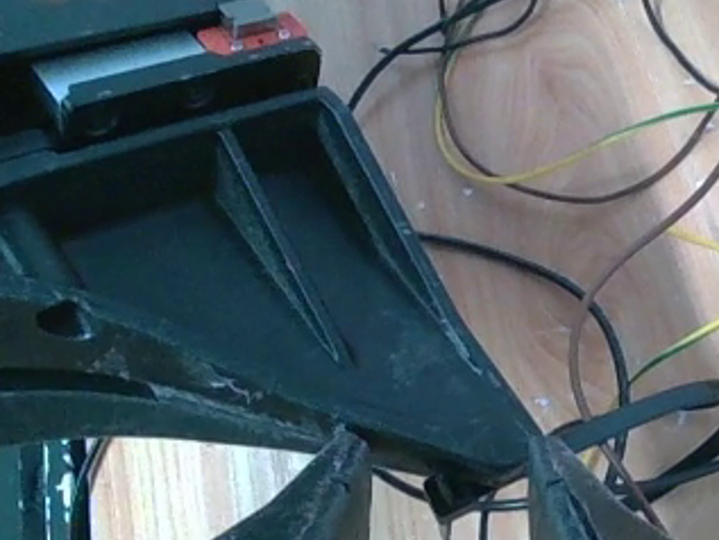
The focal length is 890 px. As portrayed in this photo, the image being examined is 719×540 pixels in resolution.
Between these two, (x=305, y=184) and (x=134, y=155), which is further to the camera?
(x=305, y=184)

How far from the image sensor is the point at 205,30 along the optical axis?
0.163 metres

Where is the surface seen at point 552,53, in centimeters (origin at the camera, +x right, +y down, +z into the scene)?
(5.9, -6.6, 26.9)

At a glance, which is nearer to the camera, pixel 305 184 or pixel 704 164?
pixel 305 184

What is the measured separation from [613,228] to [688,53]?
0.057 m

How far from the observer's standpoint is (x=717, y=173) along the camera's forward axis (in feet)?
0.764

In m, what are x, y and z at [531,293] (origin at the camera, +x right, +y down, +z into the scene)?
(0.048, 0.007, 0.243)

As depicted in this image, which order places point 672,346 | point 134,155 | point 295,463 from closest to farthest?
1. point 134,155
2. point 672,346
3. point 295,463

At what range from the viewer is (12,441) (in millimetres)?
163

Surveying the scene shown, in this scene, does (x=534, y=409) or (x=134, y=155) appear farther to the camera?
(x=534, y=409)

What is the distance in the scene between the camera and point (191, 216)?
162 millimetres

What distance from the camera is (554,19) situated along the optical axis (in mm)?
273

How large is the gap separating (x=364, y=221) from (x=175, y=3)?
5.0 centimetres

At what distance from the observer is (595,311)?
23.3 cm

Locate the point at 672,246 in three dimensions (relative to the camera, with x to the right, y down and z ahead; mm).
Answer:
(84, -6, 231)

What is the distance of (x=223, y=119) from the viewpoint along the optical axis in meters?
0.159

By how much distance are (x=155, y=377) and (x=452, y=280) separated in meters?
0.123

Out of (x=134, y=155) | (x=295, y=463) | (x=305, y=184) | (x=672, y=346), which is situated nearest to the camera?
(x=134, y=155)

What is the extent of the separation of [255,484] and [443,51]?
0.146 metres

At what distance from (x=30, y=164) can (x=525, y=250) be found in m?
0.144

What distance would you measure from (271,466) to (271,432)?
0.359ft

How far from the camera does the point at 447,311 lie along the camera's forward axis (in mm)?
161

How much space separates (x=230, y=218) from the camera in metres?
0.164
